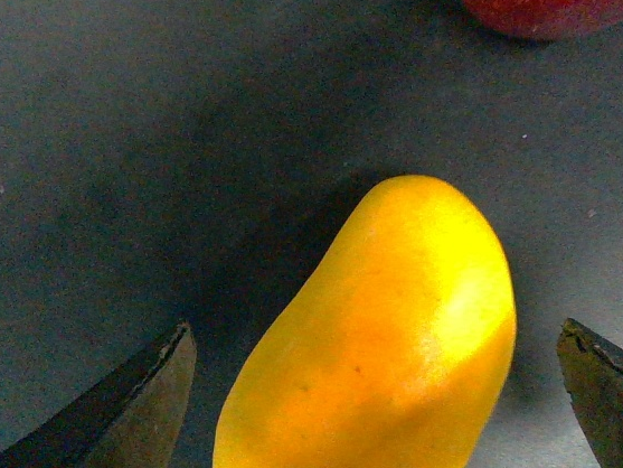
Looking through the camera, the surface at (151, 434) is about 8.3 centimetres away.
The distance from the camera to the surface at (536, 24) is 11.7 centimetres.
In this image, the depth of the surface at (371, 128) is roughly 15.6 centimetres.
